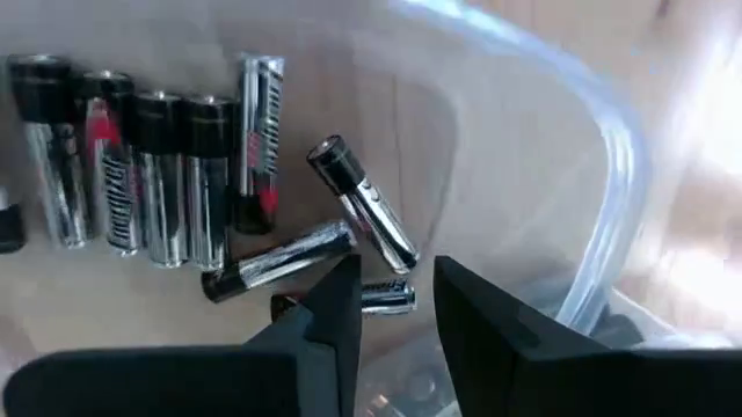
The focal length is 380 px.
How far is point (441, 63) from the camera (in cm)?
9.1
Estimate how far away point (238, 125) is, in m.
0.089
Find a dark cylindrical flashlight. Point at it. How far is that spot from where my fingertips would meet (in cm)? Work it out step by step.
Where the fingertips would meet: pixel (406, 274), depth ≈ 10.9 cm
Dark cylindrical flashlight: pixel (331, 158), depth ≈ 9.2 cm
Ahead = object depth − fingertip depth = 9.2 − 10.9 = -1.7 cm
Right of the fingertips ≈ -2.0 cm
Down from the fingertips ≈ -3.1 cm
Distance = √(ahead² + right² + down²) = √((-1.7)² + (-2.0)² + (-3.1)²) = 4.1 cm
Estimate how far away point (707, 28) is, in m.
0.100
